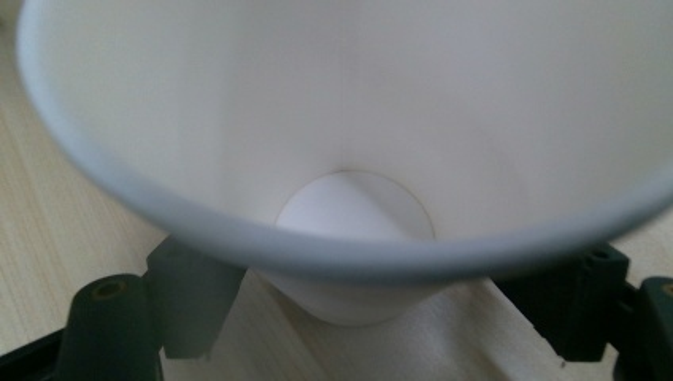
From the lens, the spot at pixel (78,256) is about 11.9 centimeters away.
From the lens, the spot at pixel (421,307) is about 10.8 centimeters away.
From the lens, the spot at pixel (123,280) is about 6.1 centimeters away.
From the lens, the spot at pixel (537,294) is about 7.6 centimeters away.
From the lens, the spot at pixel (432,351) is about 10.2 centimeters away.
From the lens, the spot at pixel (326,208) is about 10.3 centimeters away.
